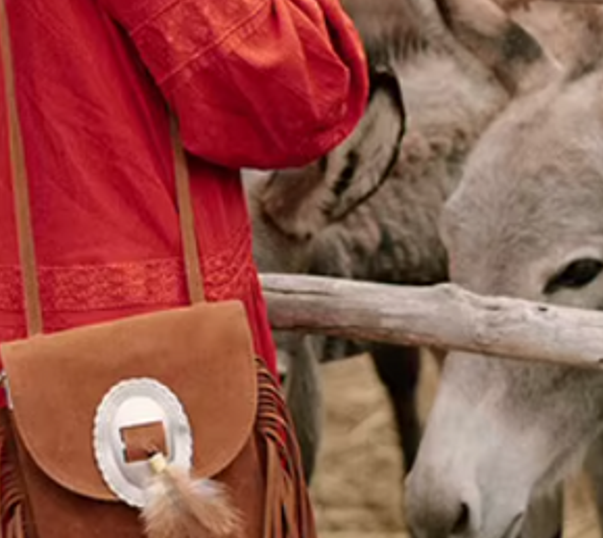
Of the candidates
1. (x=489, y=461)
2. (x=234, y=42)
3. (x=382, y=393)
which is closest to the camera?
(x=234, y=42)

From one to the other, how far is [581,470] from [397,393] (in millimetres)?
975

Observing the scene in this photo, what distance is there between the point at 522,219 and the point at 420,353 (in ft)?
5.05

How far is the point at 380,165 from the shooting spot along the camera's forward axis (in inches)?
127

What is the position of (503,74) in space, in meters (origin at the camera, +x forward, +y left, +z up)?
(3.46, -0.32, 0.30)

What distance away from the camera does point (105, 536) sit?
2.32 meters

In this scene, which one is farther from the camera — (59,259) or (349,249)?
(349,249)

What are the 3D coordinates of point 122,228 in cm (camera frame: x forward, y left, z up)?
(234, 19, 4)

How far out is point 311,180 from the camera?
3340 mm

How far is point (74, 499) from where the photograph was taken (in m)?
2.31

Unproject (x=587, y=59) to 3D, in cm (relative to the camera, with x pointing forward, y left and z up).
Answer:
(343, -44, 32)

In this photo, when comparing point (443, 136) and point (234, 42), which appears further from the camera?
point (443, 136)

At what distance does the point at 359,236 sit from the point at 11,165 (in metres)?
1.41

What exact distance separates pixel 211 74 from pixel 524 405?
1223 mm

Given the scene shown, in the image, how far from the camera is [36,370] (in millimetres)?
2268

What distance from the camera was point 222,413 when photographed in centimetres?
235

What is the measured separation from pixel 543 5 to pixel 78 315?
59.0 inches

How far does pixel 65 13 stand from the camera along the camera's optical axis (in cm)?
227

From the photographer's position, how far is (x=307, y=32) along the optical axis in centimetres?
227

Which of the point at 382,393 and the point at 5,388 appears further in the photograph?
the point at 382,393

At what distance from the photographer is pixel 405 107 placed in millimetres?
3572

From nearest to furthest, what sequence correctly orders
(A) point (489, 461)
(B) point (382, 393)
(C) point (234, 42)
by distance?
1. (C) point (234, 42)
2. (A) point (489, 461)
3. (B) point (382, 393)

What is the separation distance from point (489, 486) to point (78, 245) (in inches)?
42.8
